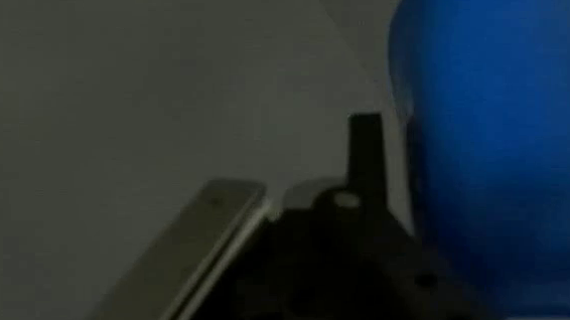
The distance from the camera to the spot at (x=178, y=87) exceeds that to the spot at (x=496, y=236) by 9.0 inches.
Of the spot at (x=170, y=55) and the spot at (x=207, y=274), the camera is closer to the spot at (x=207, y=274).
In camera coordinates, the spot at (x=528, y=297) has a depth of 4.8 inches.
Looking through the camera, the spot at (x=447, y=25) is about 5.5 inches away.
